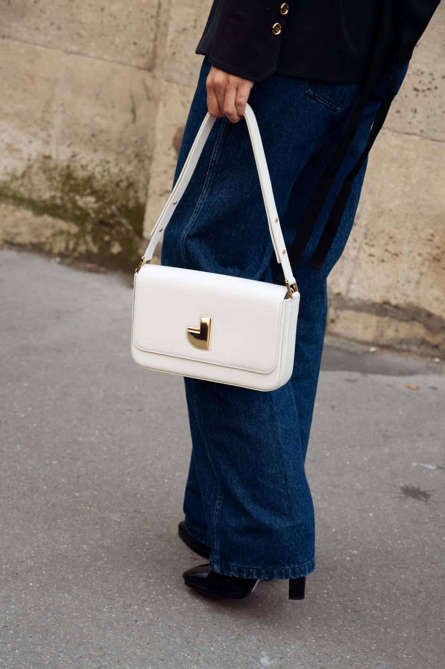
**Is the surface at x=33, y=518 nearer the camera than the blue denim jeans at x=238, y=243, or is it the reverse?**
The blue denim jeans at x=238, y=243.

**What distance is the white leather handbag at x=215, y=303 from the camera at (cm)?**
About 181.6 centimeters.

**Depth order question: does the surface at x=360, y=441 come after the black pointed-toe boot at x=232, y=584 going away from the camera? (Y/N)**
Y.

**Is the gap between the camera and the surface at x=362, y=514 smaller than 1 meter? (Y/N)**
N.

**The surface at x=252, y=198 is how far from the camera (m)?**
About 1.826 meters.

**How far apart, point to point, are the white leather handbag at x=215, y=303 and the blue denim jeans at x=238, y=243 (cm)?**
About 11.7 centimeters.

